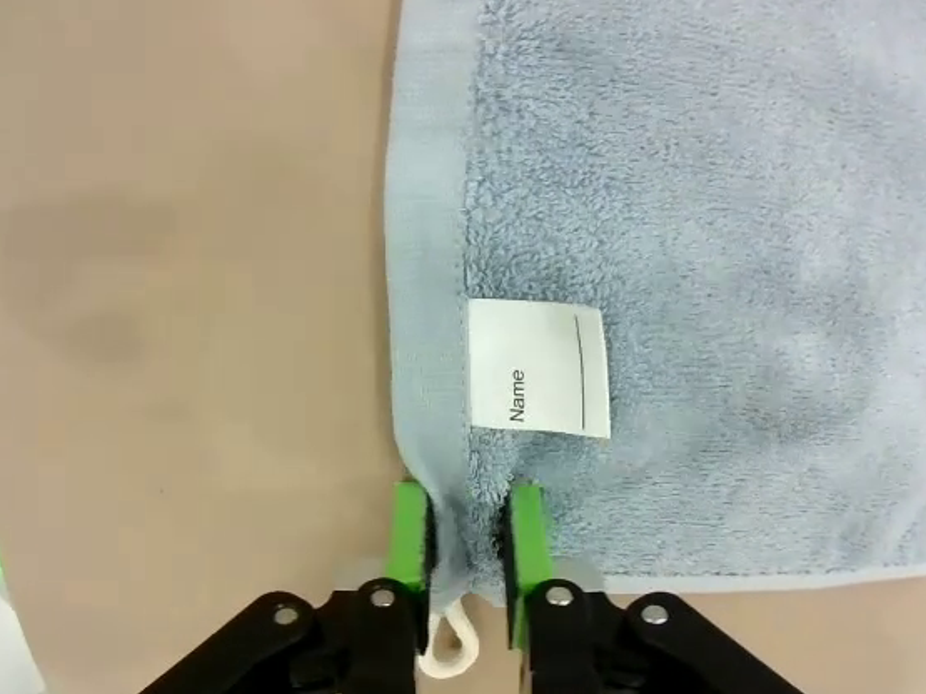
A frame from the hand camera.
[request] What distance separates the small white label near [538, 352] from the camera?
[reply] 13.9 cm.
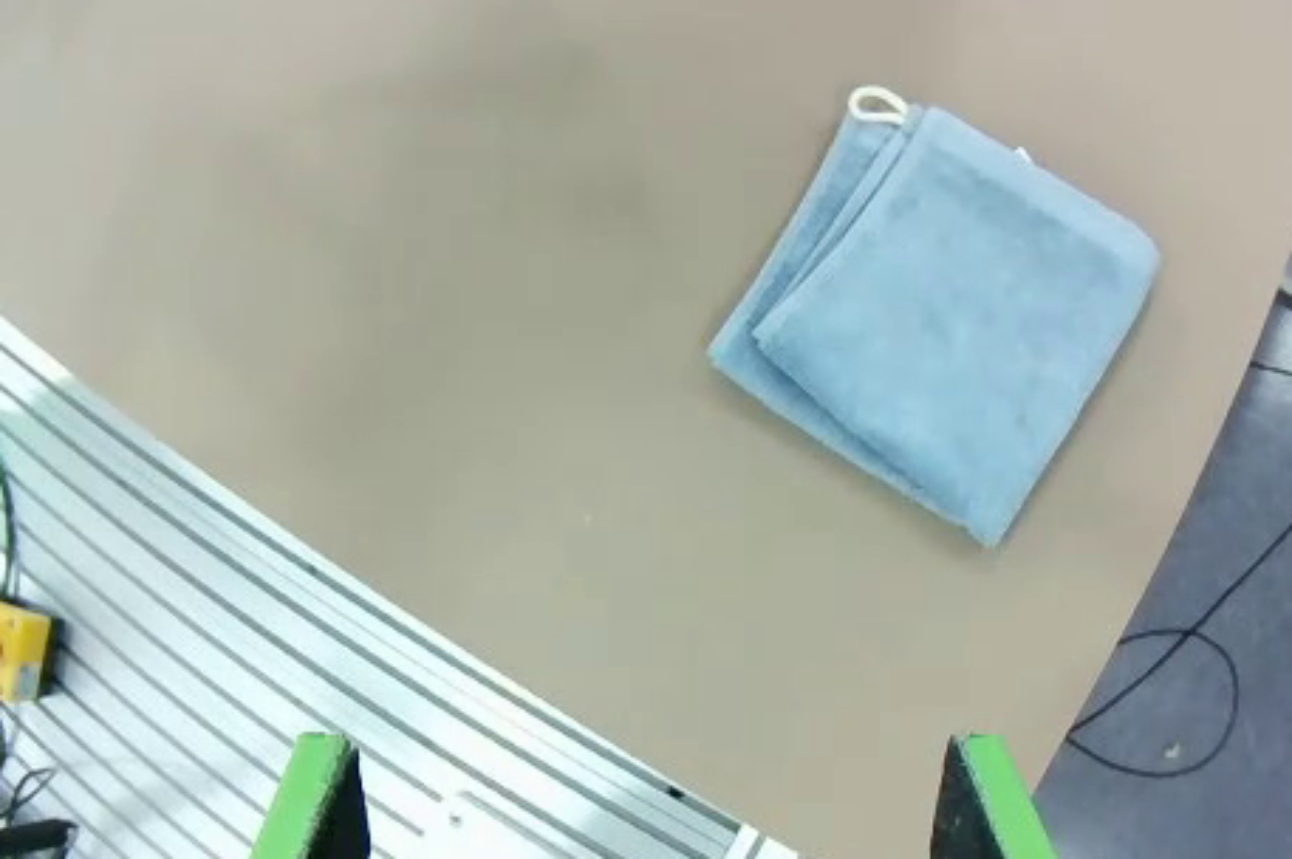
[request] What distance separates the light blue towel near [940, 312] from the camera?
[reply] 50.2 cm.
